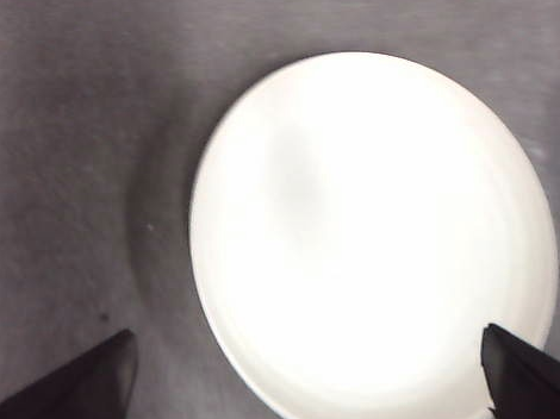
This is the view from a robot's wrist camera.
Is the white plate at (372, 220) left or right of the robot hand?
Right, judging by the image.
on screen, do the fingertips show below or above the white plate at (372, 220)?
In the image, the fingertips are below the white plate at (372, 220).
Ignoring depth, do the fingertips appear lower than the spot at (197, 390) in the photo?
No.
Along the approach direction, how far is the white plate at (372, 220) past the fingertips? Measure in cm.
Approximately 17.9 cm.
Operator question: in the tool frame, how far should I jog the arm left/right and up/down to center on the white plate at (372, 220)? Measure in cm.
Shift 3.3 cm right and 4.0 cm down.
